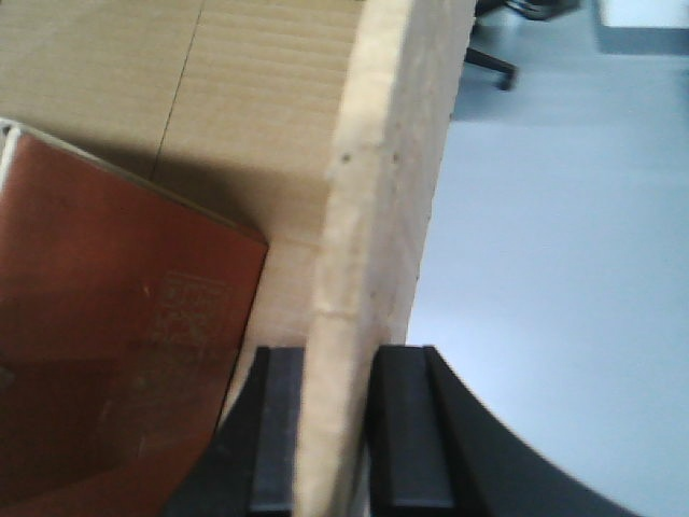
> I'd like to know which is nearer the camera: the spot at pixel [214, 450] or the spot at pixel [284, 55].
spot at pixel [214, 450]
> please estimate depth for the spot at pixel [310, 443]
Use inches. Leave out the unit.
3.0
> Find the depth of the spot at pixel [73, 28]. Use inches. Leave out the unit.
12.9
